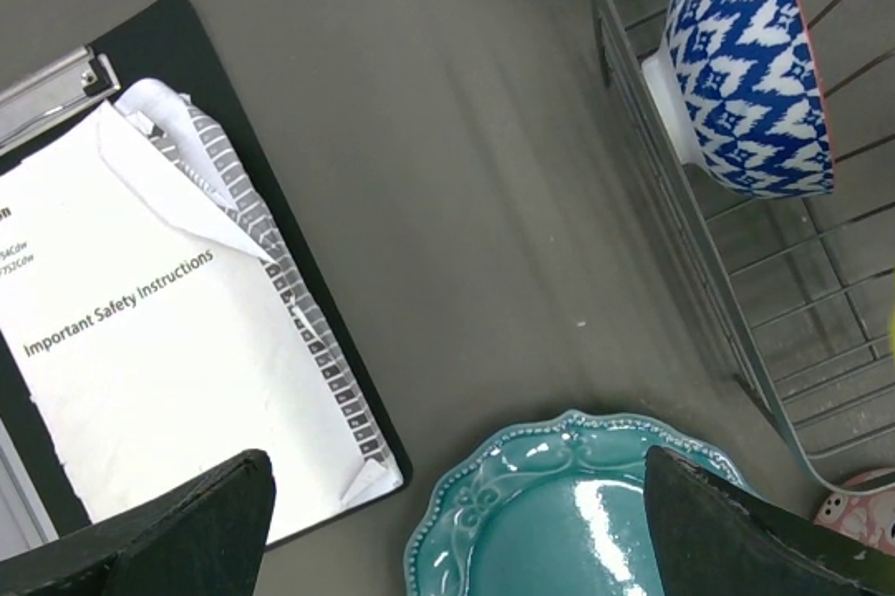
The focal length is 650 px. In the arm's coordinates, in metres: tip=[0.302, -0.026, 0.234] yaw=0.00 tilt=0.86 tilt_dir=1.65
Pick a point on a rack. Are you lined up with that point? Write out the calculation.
Rack: at (794, 272)
Where the gripper would land if lowered vertically: (496, 411)
Gap right in the picture ≈ 0.161 m
Gap up in the picture ≈ 0.075 m
Picture right, in the arm's axes = (cos(yaw), sin(yaw)) = (cos(0.00), sin(0.00)) = (1.000, 0.000)
Picture up, in the arm's axes = (-sin(yaw), cos(yaw)) = (0.000, 1.000)
Move = gap right × picture right + gap up × picture up = 0.161 × (1.000, 0.000) + 0.075 × (0.000, 1.000) = (0.161, 0.075) m
Target = tip + move = (0.302, -0.026) + (0.161, 0.075) = (0.463, 0.049) m
Length of the move = √(0.161² + 0.075²) = 0.178 m
Lined up (within 0.02 m)? 0.178 ≥ 0.02, so no
